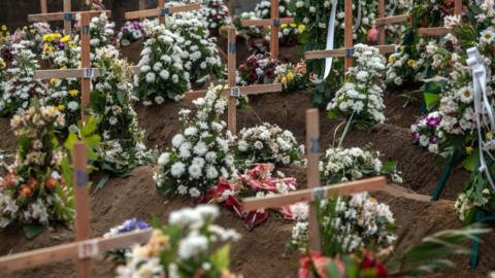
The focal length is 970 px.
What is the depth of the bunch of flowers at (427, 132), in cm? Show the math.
Edges: (434, 110), (434, 153)
Real size ≈ 36.3 cm
Size in the image = 153 - 110 = 43 px
Depth = focal length · real size / size in the image = 970 · 36.3 / 43 = 818.9 cm
